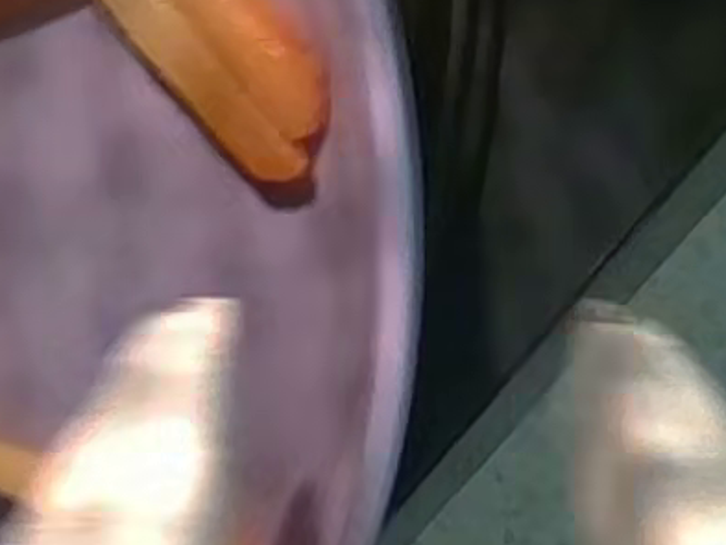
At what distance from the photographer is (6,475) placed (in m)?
0.17

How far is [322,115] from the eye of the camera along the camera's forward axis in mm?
137

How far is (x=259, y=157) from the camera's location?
13.9 cm

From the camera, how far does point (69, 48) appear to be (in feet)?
0.53

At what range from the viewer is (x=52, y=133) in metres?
0.17

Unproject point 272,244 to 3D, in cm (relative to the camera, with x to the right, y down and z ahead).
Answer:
(-1.1, -0.3, 13.9)

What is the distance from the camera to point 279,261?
0.452ft

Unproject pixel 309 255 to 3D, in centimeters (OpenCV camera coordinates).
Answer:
(-0.6, -0.2, 13.5)

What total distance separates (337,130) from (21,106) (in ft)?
0.18

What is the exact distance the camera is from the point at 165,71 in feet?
0.48

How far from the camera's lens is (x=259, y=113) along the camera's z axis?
0.462 ft

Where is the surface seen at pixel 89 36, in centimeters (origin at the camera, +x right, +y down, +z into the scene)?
(-3.6, -3.1, 15.7)

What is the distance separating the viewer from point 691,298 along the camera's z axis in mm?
187
